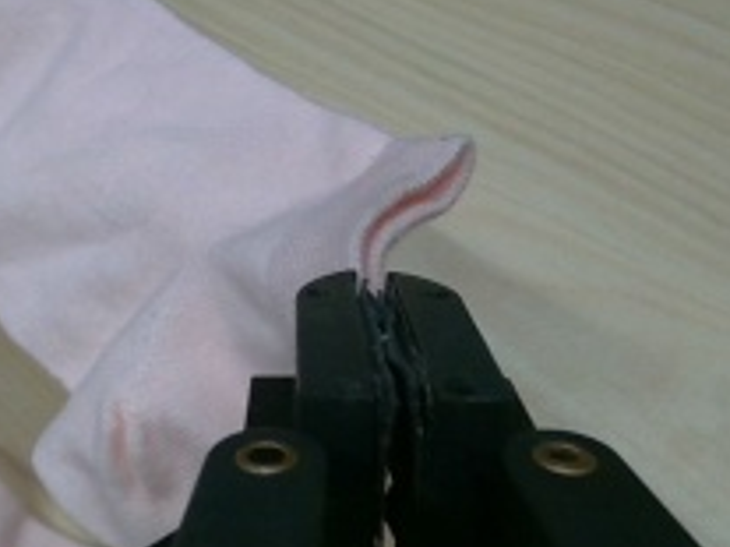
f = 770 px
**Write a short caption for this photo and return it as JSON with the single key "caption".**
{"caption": "A black robotic gripper pinches the edge of a pale pink cloth on a light wood-grain surface."}

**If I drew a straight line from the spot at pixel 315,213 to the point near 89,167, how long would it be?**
54 millimetres

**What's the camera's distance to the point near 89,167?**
148 millimetres

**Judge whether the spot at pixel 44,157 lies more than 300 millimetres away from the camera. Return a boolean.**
false

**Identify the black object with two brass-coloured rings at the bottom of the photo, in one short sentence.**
It is a two-jawed gripper.

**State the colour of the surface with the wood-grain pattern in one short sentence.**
The surface is a light beige.

